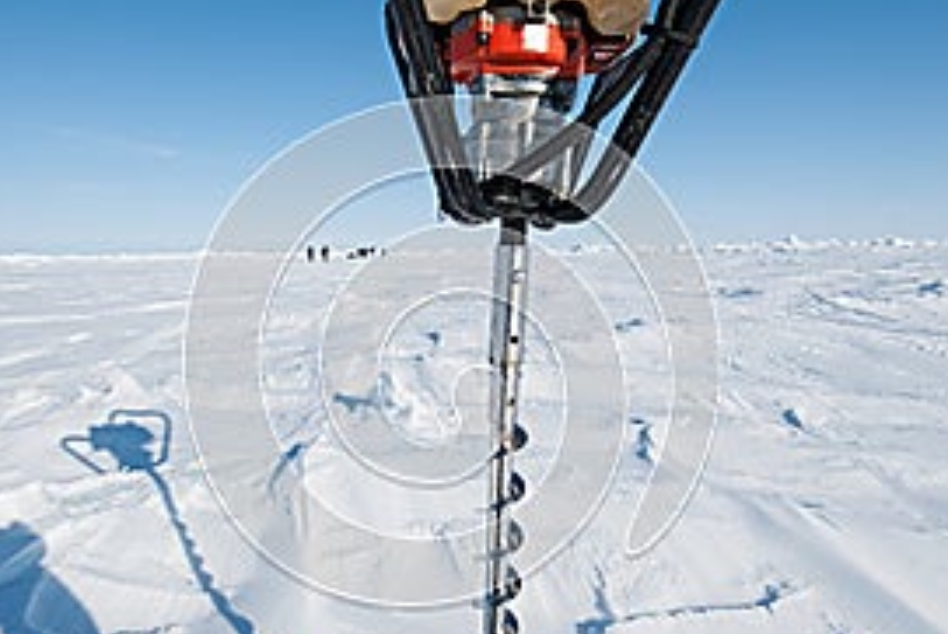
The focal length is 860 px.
What's the distance from my viewpoint to the auger shaft @ (498, 607)?
A: 1.108m
B: 0.720m
-> A
Measure the red engine cover @ (512, 47) for me, longest side.
A: 0.132m
B: 0.056m
C: 0.086m
D: 0.203m
-> A
